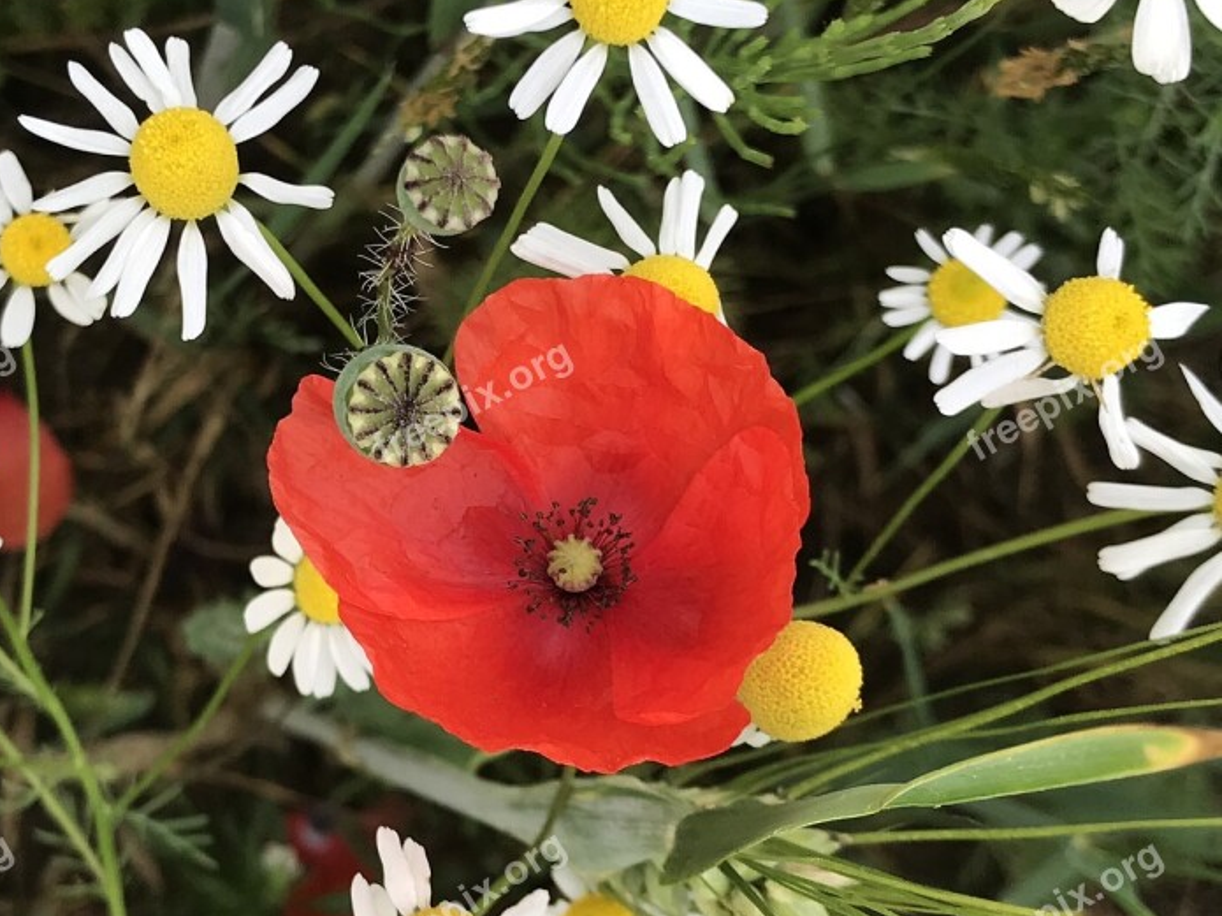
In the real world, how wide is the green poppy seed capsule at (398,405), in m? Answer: 0.013 meters
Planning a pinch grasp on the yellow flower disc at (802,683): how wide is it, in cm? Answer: 1.1 centimeters
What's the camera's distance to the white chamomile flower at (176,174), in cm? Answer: 22.4 centimeters
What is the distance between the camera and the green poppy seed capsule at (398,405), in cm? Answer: 20.7 centimeters
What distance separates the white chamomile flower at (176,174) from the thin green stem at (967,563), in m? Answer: 0.101 meters
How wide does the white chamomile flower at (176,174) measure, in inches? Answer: 1.4 inches
